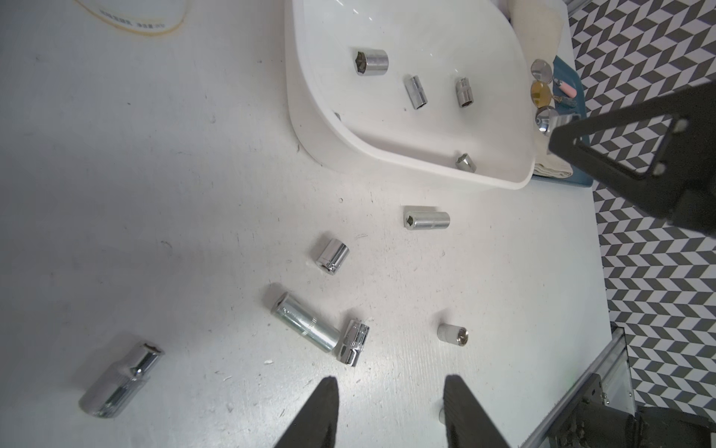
Input: Sideways, where's the short socket at pixel (451, 333) compared to the fingertips? No need to be exact.
Output: My estimate is 7 cm to the right.
Input: In the direction the fingers point, how far is the short socket at pixel (451, 333) ahead of the jaws? No need to be exact.
Output: Roughly 11 cm.
